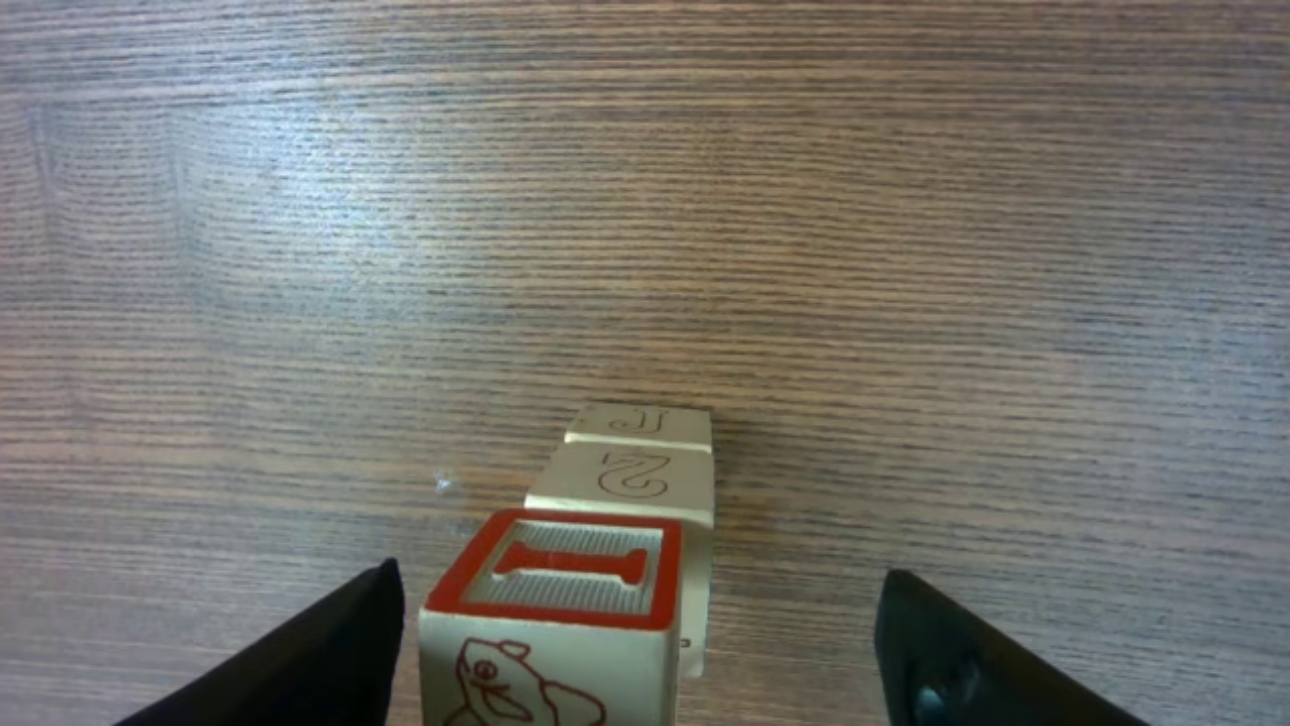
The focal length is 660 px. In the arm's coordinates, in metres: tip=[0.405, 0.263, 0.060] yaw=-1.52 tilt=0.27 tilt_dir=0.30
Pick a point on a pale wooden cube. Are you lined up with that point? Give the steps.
Pale wooden cube: at (549, 614)
Where the gripper would land: (637, 601)
Error right in the picture ≈ -0.009 m
Error up in the picture ≈ 0.008 m
Picture right, in the arm's axes = (cos(yaw), sin(yaw)) = (cos(-1.52), sin(-1.52)) = (0.051, -0.999)
Picture up, in the arm's axes = (-sin(yaw), cos(yaw)) = (0.999, 0.051)
Move = error right × picture right + error up × picture up = -0.009 × (0.051, -0.999) + 0.008 × (0.999, 0.051) = (0.008, 0.009) m
Goal = tip + move = (0.405, 0.263) + (0.008, 0.009) = (0.413, 0.272) m
Length of the move = √(0.008² + 0.009²) = 0.012 m
Lined up (within 0.02 m)? 0.012 < 0.02, so yes
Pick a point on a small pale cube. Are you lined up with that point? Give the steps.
Small pale cube: at (601, 476)
Where the gripper would land: (637, 601)
Error right in the picture ≈ -0.007 m
Error up in the picture ≈ 0.011 m
Picture right, in the arm's axes = (cos(yaw), sin(yaw)) = (cos(-1.52), sin(-1.52)) = (0.051, -0.999)
Picture up, in the arm's axes = (-sin(yaw), cos(yaw)) = (0.999, 0.051)
Move = error right × picture right + error up × picture up = -0.007 × (0.051, -0.999) + 0.011 × (0.999, 0.051) = (0.011, 0.008) m
Goal = tip + move = (0.405, 0.263) + (0.011, 0.008) = (0.416, 0.271) m
Length of the move = √(0.011² + 0.008²) = 0.014 m
Lined up (within 0.02 m)? 0.014 < 0.02, so yes
